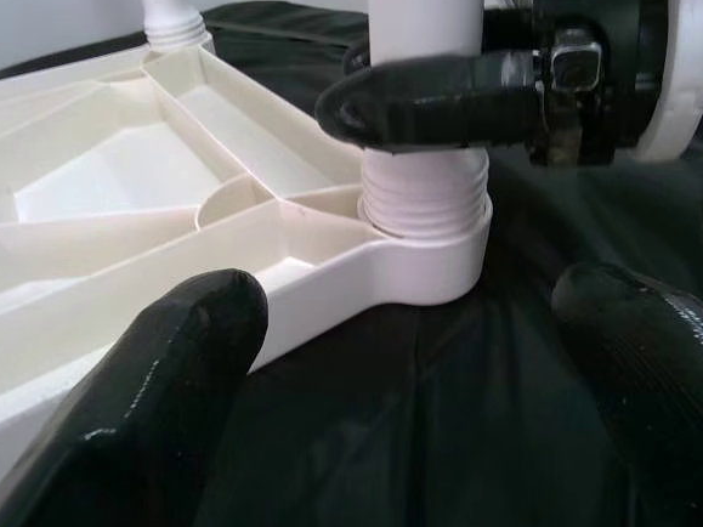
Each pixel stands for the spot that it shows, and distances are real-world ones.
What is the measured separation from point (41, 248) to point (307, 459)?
13.1 centimetres

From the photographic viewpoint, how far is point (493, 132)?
120mm

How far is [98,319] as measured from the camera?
6.50 inches

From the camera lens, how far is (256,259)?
18.9cm

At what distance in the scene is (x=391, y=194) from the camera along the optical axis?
15.7 centimetres

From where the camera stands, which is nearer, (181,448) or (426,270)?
(181,448)

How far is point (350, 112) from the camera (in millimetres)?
124

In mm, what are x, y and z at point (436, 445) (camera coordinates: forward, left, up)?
(139, -24, -51)

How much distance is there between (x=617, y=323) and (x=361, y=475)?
3.43 inches

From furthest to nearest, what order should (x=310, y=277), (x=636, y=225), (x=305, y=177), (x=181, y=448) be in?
(x=305, y=177), (x=636, y=225), (x=310, y=277), (x=181, y=448)

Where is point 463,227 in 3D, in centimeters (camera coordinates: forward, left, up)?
(16.2, -3.7, 1.2)

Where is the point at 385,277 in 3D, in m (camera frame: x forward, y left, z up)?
(0.171, -0.012, -0.005)

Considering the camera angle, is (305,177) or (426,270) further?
(305,177)

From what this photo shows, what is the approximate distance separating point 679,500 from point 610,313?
0.027 meters

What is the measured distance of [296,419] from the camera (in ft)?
0.500

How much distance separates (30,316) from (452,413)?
0.434 feet

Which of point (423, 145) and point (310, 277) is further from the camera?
point (310, 277)

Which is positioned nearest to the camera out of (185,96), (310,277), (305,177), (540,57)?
(540,57)

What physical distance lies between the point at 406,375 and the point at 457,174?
6.5 centimetres

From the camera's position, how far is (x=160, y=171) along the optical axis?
0.261 m

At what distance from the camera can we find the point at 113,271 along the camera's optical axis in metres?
0.160

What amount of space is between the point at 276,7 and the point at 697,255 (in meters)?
0.481

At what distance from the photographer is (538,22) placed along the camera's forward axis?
0.376 ft
